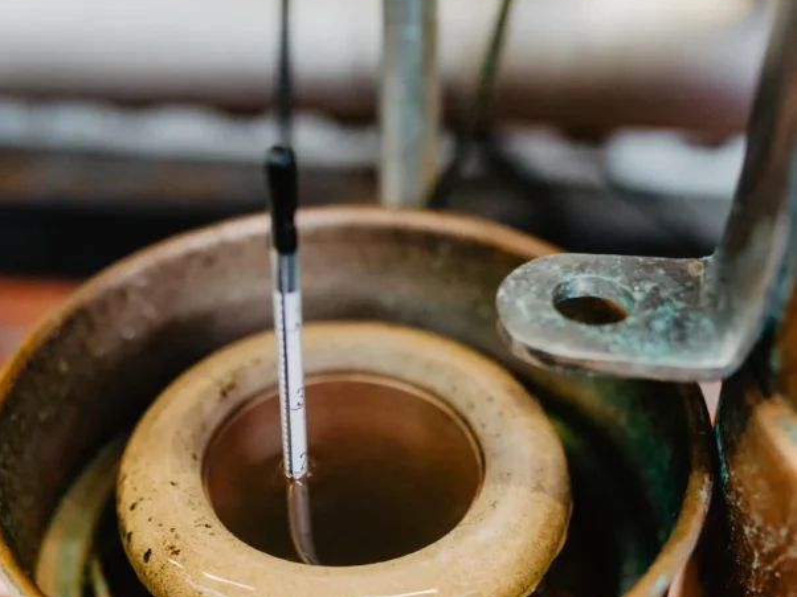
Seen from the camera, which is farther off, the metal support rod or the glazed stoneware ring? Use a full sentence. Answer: Looking at the metal support rod and the glazed stoneware ring, the one further back is the metal support rod.
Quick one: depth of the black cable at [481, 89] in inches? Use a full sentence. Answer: The black cable at [481, 89] lies at roughly 23.0 inches from the camera.
